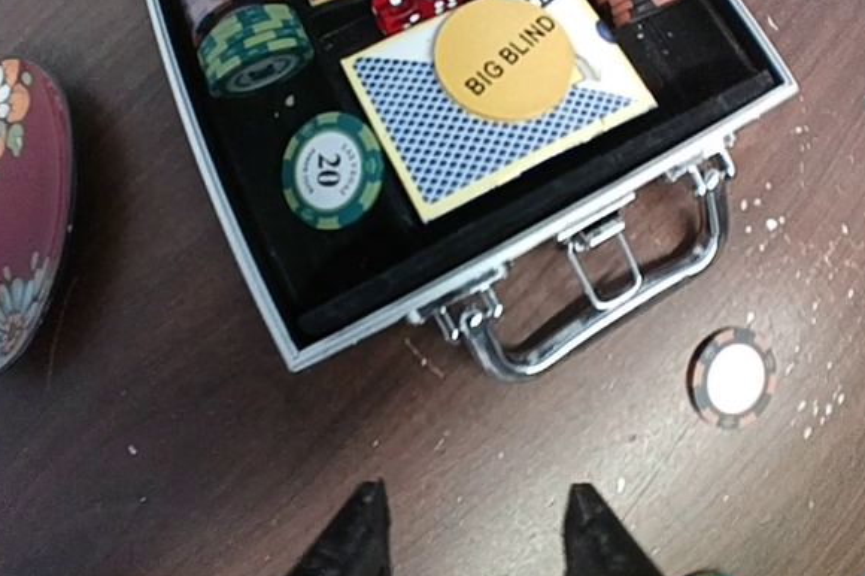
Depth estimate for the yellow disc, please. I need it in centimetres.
Around 15.6 cm.
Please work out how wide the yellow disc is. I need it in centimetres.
Around 4.6 cm.
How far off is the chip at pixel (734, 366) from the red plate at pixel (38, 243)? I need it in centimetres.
Around 29.6 cm.
